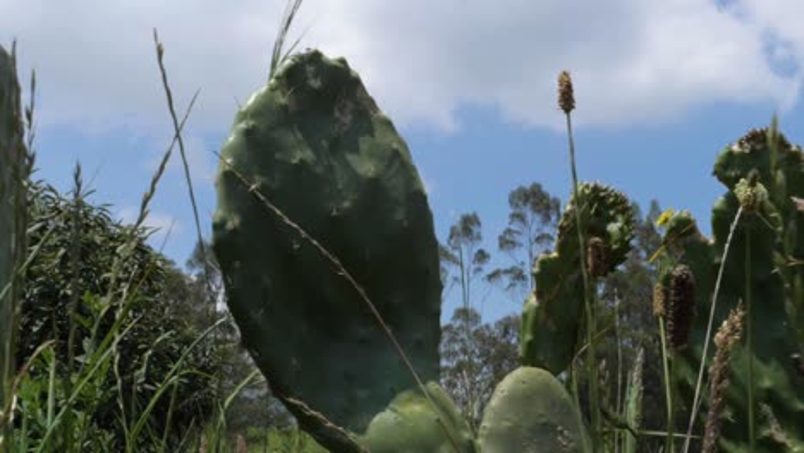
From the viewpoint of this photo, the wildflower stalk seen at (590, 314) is five feet away.
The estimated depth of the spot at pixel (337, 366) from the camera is eight feet.
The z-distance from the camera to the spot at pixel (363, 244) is eight feet.
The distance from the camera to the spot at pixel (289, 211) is eight feet.
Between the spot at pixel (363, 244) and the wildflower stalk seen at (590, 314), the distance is three feet.
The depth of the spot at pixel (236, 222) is eight feet.
